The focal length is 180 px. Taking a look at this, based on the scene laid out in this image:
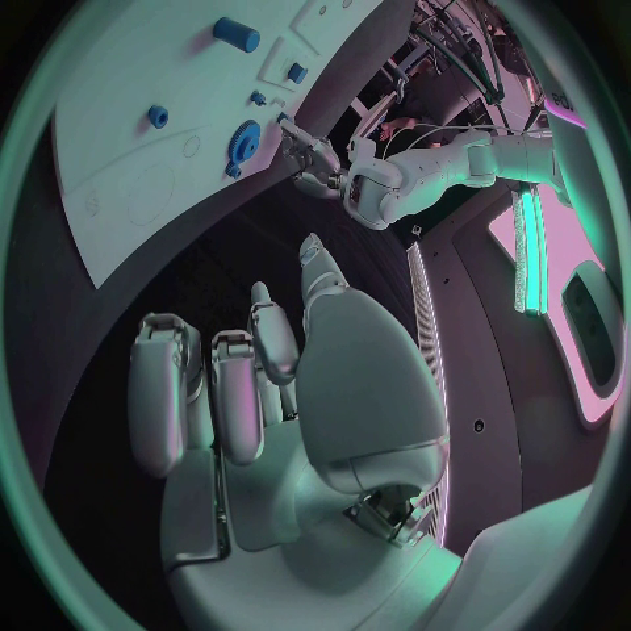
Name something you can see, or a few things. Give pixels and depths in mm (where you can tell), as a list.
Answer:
- white task board [120, 196]
- round blue disc [245, 138]: 195 mm

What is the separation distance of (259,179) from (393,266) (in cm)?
188.7

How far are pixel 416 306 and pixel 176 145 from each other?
7.444 feet

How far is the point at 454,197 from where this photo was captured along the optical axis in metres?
1.97

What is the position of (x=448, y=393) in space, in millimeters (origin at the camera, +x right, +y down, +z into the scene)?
(1103, 501, 1106)

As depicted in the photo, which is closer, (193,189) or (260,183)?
(193,189)

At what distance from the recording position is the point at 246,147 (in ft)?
0.67

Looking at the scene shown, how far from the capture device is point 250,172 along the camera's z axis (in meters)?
0.31

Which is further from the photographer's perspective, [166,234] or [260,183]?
[260,183]

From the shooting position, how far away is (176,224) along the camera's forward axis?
0.701 feet

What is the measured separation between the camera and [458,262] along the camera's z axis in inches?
64.44

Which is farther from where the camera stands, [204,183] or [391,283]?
[391,283]

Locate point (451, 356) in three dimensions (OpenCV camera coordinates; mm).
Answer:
(1229, 291, 1242)

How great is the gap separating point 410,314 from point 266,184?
1.80m

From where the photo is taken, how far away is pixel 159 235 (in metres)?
0.19

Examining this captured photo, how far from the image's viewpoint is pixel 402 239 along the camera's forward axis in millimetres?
2553

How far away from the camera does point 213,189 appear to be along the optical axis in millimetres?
236

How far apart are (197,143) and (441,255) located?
2.64 meters
